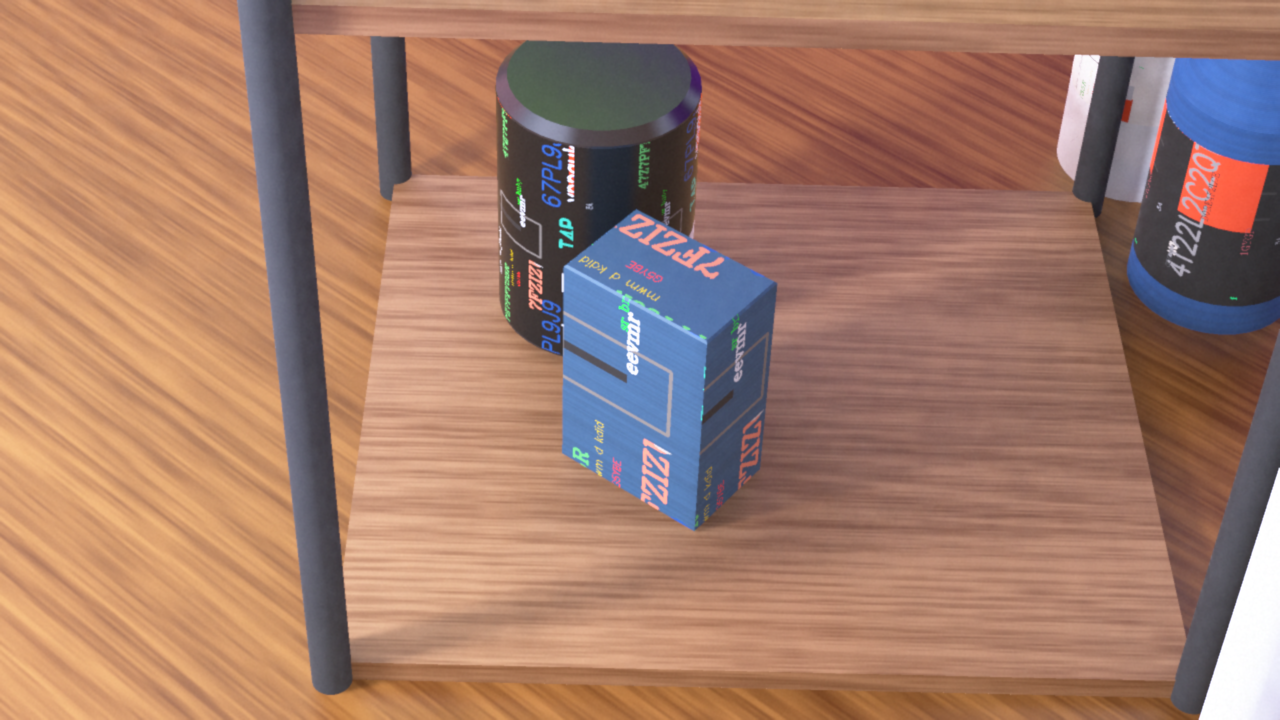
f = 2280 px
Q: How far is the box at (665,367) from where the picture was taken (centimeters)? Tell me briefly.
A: Close to 76.2 cm.
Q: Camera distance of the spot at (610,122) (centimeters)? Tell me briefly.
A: 79.4 cm, roughly.
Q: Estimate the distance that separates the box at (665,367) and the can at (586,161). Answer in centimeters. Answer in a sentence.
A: I'd say 8.4 cm.
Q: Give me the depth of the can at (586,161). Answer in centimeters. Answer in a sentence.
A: The camera is 79.5 cm from the can at (586,161).
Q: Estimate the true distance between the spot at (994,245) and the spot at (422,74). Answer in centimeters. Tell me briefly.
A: About 26.8 cm.
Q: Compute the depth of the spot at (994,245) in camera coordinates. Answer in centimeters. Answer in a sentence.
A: The depth is 92.3 cm.
